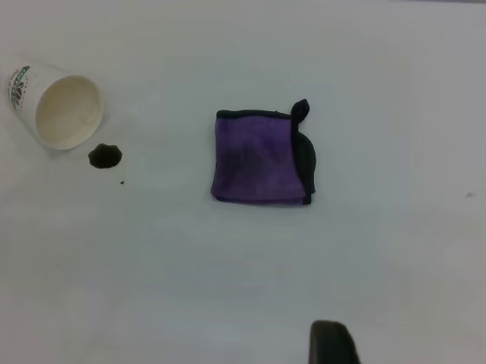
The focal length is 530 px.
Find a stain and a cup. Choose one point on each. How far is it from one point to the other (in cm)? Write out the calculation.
Stain: pixel (104, 156), depth: about 61.0 cm
Cup: pixel (58, 103), depth: about 61.8 cm
Gap in the image plane: about 8.3 cm
Depth gap = 61.8 - 61.0 = 0.8 cm
Total distance = sqrt(gap in the image plane^2 + depth gap^2) = sqrt(8.3^2 + 0.8^2) = 8.3 cm
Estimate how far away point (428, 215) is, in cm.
53.7
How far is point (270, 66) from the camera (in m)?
0.658
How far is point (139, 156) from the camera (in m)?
0.605
